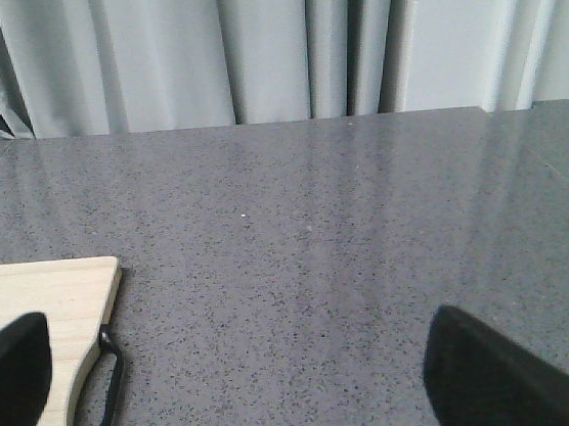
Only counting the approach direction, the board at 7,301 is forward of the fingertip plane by 10.2 in.
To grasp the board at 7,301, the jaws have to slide left.
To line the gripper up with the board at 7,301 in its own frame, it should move 7.4 in left and 5.6 in down.
